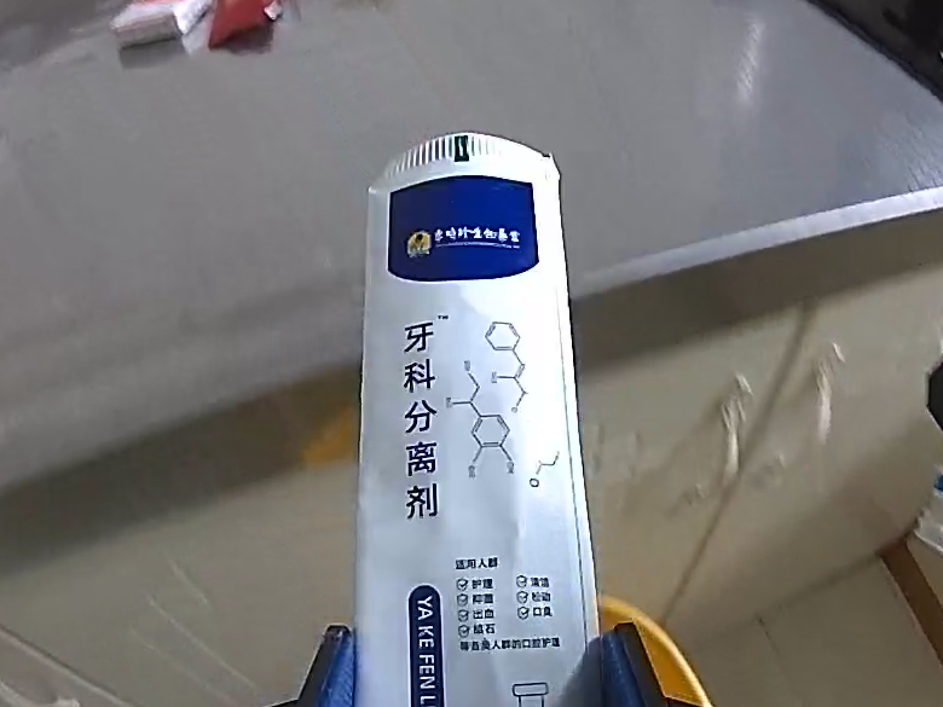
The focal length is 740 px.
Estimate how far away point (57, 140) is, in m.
0.312
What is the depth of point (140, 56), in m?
0.354
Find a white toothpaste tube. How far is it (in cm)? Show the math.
Position in the image: (476, 515)
Edges: (354, 595), (595, 595)
Apparent size = 595 - 354 = 241 px
Real size ≈ 3.6 cm
Depth = focal length × real size / apparent size = 740 × 3.6 / 241 = 11.1 cm
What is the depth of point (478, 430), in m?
0.116
